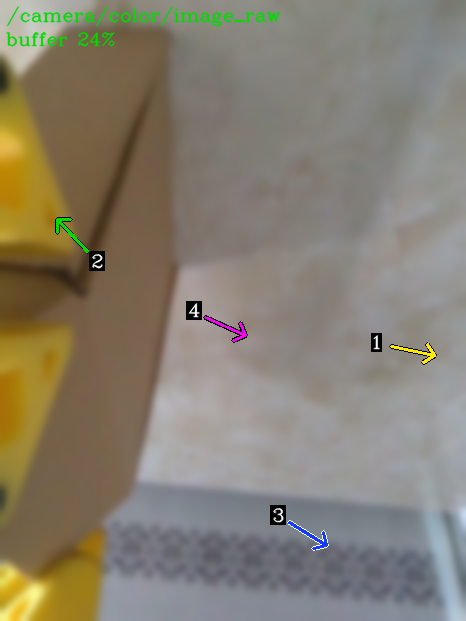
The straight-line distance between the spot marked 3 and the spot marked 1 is 45.5 centimetres.
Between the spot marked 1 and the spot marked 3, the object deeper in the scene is the spot marked 3.
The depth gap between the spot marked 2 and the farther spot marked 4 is 29.1 centimetres.
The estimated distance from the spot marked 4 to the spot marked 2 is 29.6 centimetres.
